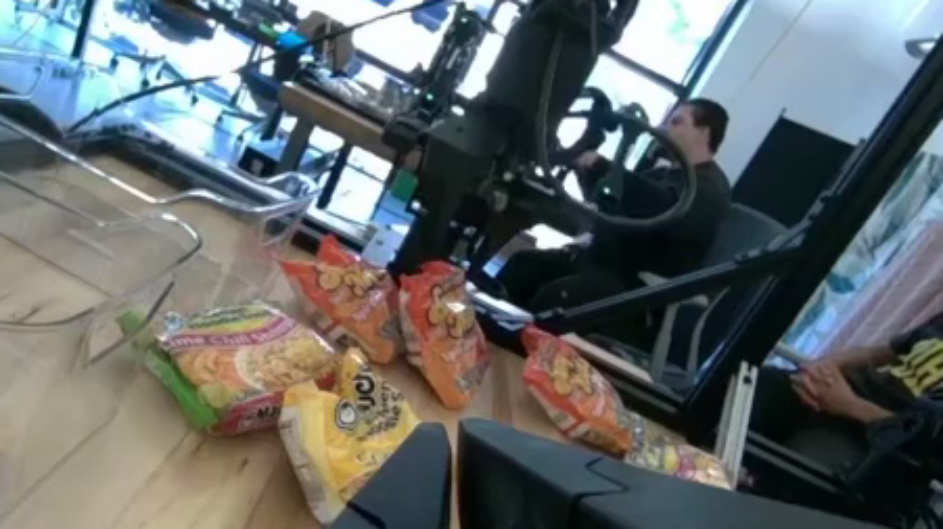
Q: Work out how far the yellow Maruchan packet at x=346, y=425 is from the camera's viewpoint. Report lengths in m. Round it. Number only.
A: 0.36
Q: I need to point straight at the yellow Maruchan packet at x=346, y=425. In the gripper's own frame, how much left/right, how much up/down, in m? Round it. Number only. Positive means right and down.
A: [-0.03, 0.11]
